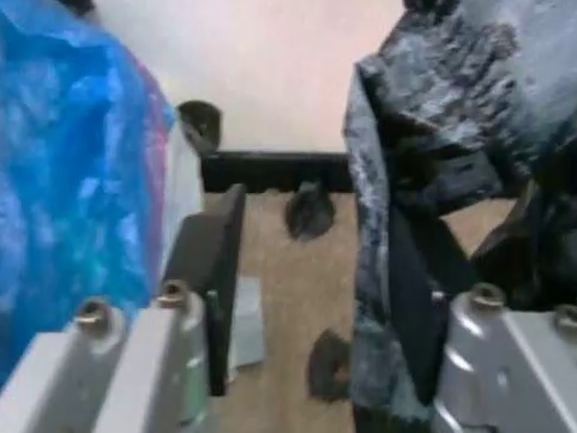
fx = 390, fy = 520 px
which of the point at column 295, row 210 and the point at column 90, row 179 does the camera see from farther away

point at column 295, row 210

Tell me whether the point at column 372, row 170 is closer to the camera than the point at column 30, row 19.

Yes.

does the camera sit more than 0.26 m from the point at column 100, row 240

Yes.

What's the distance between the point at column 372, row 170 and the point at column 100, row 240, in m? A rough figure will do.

0.28

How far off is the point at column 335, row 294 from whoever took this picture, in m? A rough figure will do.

0.48

